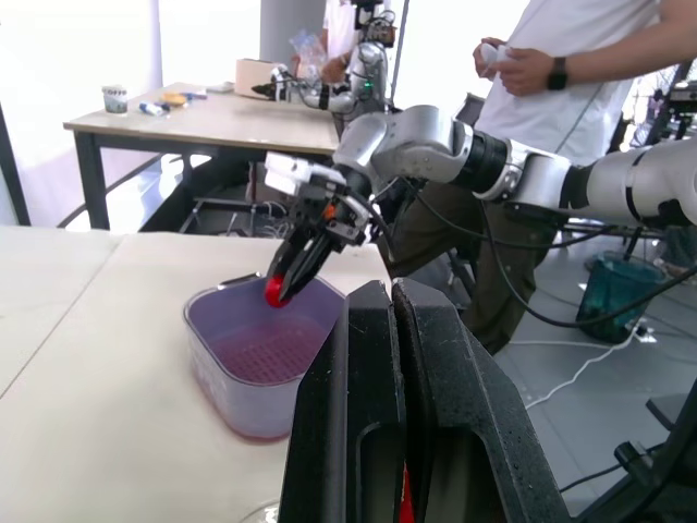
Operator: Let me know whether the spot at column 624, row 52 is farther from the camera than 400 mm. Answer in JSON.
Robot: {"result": true}
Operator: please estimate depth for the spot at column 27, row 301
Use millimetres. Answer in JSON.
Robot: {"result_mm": 485}
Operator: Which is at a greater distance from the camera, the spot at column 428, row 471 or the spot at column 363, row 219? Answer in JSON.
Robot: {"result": "spot at column 363, row 219"}
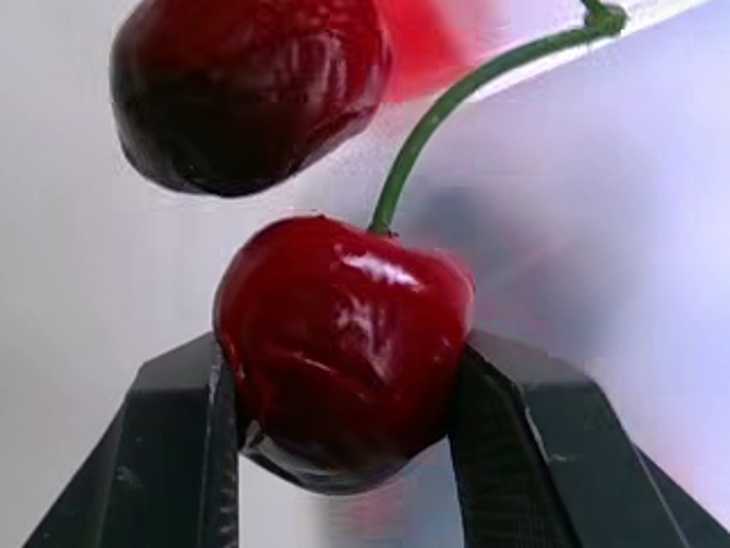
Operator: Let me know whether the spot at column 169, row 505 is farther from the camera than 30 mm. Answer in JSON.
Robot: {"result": true}
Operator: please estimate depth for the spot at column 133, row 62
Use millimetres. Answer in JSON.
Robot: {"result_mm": 98}
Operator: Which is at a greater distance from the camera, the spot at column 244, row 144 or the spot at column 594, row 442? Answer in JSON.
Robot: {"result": "spot at column 244, row 144"}
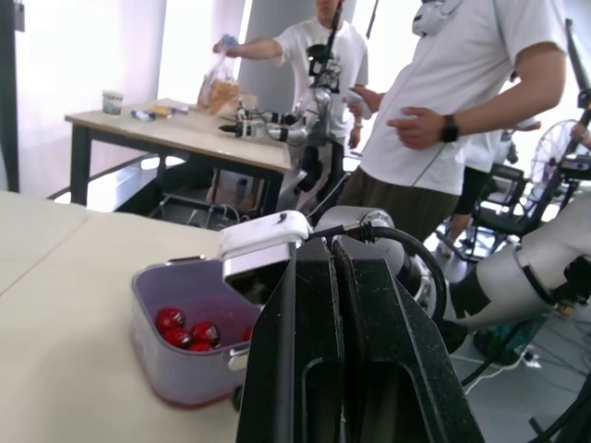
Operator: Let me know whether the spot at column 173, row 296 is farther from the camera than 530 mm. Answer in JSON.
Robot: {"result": false}
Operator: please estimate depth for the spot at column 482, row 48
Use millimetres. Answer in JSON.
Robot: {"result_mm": 883}
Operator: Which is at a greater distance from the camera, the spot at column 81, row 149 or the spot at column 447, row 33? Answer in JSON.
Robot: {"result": "spot at column 81, row 149"}
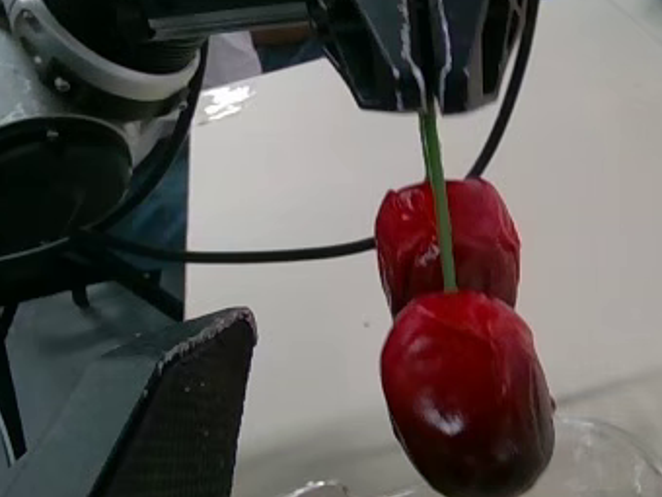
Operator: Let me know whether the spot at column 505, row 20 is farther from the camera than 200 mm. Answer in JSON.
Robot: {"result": false}
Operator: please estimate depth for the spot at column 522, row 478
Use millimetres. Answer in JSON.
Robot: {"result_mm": 97}
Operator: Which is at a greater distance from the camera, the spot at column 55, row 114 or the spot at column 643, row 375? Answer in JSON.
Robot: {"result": "spot at column 643, row 375"}
